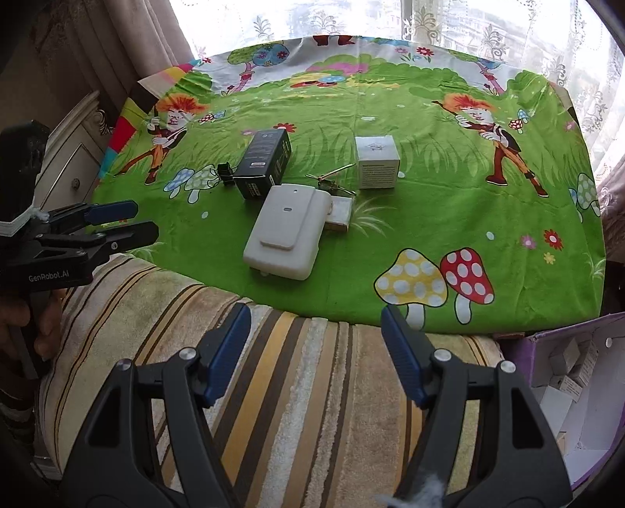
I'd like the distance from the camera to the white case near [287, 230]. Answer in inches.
8.1 in.

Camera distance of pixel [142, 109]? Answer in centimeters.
35.7 cm.

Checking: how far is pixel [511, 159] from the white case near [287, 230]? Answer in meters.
0.335 m.

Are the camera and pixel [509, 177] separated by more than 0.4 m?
No.

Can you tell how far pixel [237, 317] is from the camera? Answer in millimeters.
101 mm.

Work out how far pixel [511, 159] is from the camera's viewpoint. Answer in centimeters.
25.1 cm.

